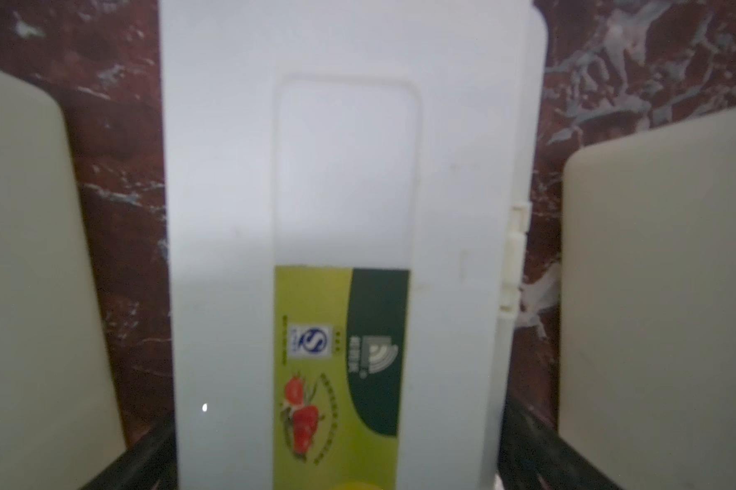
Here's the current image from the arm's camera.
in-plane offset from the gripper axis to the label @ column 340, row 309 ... Left: 0.1 inches; up: 2.0 inches.
